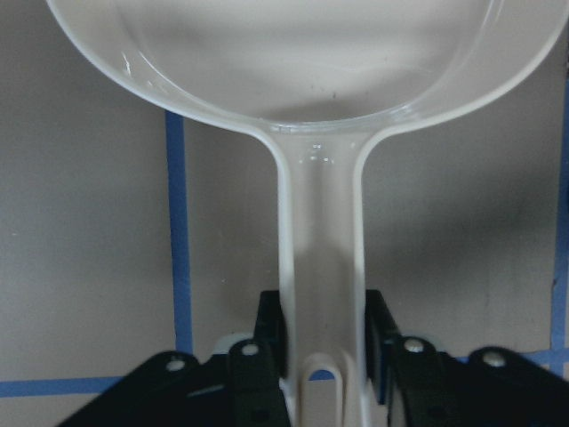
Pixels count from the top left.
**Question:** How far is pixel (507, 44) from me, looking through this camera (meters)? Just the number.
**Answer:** 0.184

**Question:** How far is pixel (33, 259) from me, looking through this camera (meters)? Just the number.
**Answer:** 0.234

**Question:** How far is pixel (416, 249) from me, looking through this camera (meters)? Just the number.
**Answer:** 0.253

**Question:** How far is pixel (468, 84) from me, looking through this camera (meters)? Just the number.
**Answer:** 0.188

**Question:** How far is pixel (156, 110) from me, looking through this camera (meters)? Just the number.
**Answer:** 0.233

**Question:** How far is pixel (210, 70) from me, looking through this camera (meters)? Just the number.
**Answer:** 0.208

